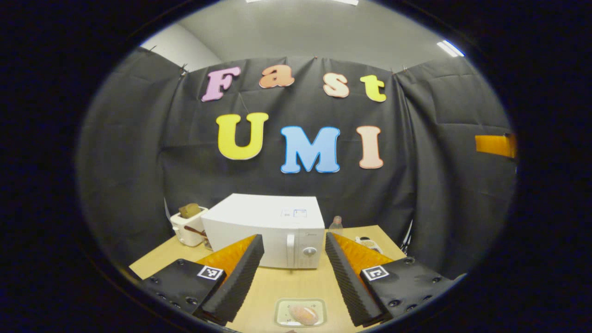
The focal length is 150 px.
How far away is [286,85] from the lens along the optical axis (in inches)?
34.39

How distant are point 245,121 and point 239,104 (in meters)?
0.154

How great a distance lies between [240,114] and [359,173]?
90.5 cm

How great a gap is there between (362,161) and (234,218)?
0.822 metres

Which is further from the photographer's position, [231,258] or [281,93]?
[281,93]

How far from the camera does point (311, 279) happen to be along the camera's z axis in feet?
1.358

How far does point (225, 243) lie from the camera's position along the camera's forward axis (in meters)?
0.453

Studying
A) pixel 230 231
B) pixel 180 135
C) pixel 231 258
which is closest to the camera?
pixel 231 258

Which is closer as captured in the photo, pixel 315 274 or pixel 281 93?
pixel 315 274

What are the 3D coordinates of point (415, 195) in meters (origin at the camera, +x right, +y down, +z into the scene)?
(0.868, 0.208, 0.804)

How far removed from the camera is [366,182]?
0.906 metres

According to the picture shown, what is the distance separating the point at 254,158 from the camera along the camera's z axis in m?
0.904

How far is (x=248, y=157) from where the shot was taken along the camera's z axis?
89.6cm

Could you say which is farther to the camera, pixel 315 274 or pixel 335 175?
pixel 335 175

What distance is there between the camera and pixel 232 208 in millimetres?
550

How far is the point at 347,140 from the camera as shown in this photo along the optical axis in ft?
2.931

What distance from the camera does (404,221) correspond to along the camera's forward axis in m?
0.866

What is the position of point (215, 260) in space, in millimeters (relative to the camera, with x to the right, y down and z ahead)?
(-61, 77, 79)

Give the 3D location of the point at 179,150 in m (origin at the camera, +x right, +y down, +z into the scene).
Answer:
(-0.834, -0.160, 0.806)

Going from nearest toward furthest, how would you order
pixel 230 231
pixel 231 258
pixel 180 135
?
pixel 231 258 → pixel 230 231 → pixel 180 135

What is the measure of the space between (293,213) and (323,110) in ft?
2.432

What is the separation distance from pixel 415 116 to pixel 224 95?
1402 millimetres

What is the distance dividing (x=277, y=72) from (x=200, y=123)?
69.3 centimetres
